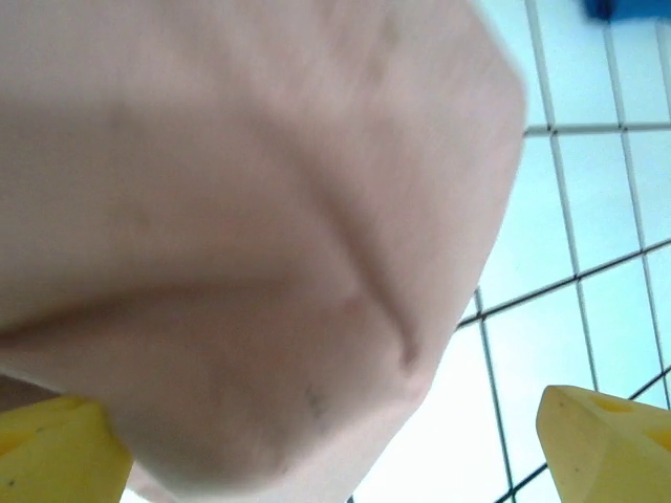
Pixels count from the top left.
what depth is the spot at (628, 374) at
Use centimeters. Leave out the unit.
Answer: 30.1
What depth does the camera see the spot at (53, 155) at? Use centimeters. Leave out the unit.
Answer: 11.8
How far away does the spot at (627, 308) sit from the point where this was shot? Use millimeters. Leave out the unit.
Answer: 306
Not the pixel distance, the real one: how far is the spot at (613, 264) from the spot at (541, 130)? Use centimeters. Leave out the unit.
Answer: 11.8
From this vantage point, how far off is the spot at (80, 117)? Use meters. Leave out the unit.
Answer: 0.124
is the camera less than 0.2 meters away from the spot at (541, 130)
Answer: No
